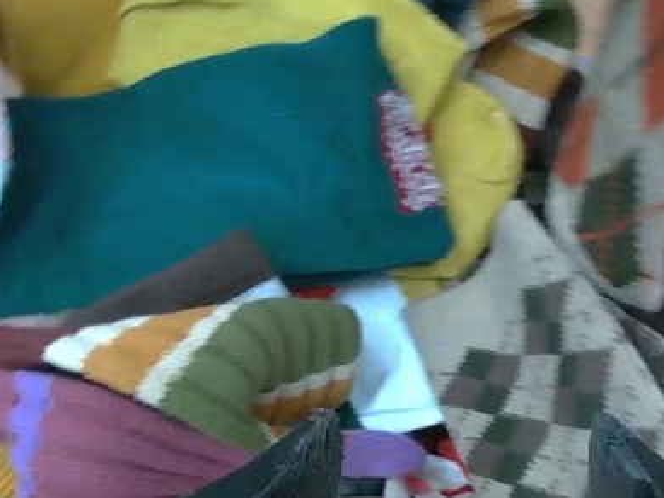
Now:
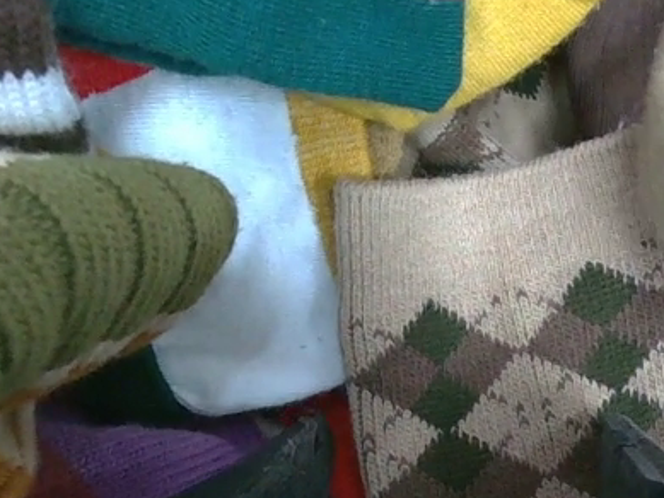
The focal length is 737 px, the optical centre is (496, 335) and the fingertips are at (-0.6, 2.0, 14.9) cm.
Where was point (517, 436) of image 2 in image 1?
[533, 405]
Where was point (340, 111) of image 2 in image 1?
[418, 279]
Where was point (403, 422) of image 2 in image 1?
[470, 416]
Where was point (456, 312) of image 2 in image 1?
[487, 348]
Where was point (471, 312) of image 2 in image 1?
[496, 345]
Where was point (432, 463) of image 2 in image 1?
[490, 434]
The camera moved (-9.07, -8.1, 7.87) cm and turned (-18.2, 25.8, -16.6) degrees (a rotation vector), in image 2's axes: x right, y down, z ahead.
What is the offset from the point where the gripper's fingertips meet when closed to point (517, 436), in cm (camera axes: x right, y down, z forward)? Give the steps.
Match in image 1: (533, 405)
Lens distortion: small
Corrected for the turn = (533, 405) rotated by (18.2, -25.8, 16.6) degrees = (196, 118)
Shift in x = 196 - 517 = -321 px
Pixels from centre = 196 - 496 = -300 px
Depth = (focal length · move right - pixels from centre · move ahead) / shift = (737 · (-9.07) - (-300) · 7.87) / (-321) = (-6684.59 - (-2361)) / (-321) = -4323.59 / (-321) = 13.5 cm
Right of the camera = (x - centre x) · depth / focal length = (517 - 496) · 13.5 / 737 = 0.4 cm
Down from the camera = (y - centre y) · depth / focal length = (436 - 335) · 13.5 / 737 = 1.9 cm
Offset = (right, down, depth) - fingertips = (0.4, 1.9, 13.5) - (-0.6, 2.0, 14.9) = (1.0, -0.1, -1.4) cm
If I closed now, would that point be between the fingertips? maybe
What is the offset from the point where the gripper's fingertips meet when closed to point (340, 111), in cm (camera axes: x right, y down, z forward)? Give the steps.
Match in image 1: (418, 279)
Lens distortion: small
Corrected for the turn = (418, 279) rotated by (18.2, -25.8, 16.6) degrees = (81, -88)
Shift in x = 81 - 340 = -259 px
Pixels from centre = 81 - 496 = -415 px
Depth = (focal length · move right - pixels from centre · move ahead) / shift = (737 · (-9.07) - (-415) · 7.87) / (-259) = (-6684.59 - (-3266.05)) / (-259) = -3418.54 / (-259) = 13.2 cm
Right of the camera = (x - centre x) · depth / focal length = (340 - 496) · 13.2 / 737 = -2.8 cm
Down from the camera = (y - centre y) · depth / focal length = (111 - 335) · 13.2 / 737 = -4.0 cm
Offset = (right, down, depth) - fingertips = (-2.8, -4.0, 13.2) - (-0.6, 2.0, 14.9) = (-2.2, -6.0, -1.7) cm
If I closed now, would that point be between the fingertips? no
